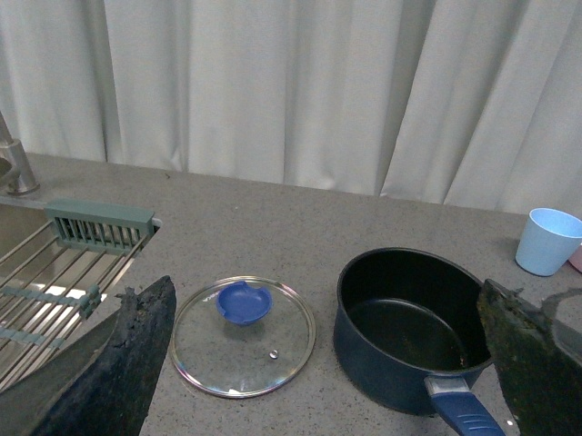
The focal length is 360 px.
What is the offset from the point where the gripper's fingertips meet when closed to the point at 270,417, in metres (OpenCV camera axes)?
(-0.029, 0.166, 0.241)

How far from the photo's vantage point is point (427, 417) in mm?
349

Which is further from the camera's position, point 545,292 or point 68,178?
point 68,178

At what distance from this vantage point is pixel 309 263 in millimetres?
536

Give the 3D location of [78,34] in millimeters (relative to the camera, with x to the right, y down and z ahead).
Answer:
(-376, -335, 638)

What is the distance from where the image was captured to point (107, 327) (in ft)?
0.25

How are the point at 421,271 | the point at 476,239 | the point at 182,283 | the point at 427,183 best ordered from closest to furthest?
the point at 421,271, the point at 182,283, the point at 476,239, the point at 427,183

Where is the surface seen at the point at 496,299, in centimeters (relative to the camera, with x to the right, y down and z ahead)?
(5.2, 1.9, 9.1)

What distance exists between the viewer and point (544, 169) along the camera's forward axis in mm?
647

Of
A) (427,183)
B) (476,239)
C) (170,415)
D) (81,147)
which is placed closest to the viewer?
(170,415)

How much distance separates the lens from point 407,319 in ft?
1.46

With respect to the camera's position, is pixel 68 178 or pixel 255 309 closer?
pixel 255 309

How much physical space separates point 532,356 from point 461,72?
0.61m

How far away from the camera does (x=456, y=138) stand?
0.65m

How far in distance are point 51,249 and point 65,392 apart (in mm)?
700

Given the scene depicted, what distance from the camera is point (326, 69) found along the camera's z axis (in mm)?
610

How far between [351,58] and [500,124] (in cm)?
27.0

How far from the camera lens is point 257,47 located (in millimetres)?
598

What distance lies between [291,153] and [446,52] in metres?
0.31

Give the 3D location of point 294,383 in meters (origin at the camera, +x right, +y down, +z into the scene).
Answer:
(0.004, 0.165, 0.374)

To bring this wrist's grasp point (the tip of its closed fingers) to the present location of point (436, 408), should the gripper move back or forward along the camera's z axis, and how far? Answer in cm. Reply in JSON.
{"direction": "forward", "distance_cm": 18.2}

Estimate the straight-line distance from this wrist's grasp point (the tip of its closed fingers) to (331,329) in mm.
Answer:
354

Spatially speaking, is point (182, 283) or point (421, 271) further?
point (182, 283)

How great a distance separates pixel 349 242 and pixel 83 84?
58.3 cm

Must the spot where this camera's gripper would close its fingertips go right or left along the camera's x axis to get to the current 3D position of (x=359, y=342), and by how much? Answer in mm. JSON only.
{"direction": "right", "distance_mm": 54}

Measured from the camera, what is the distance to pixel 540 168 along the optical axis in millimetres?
647
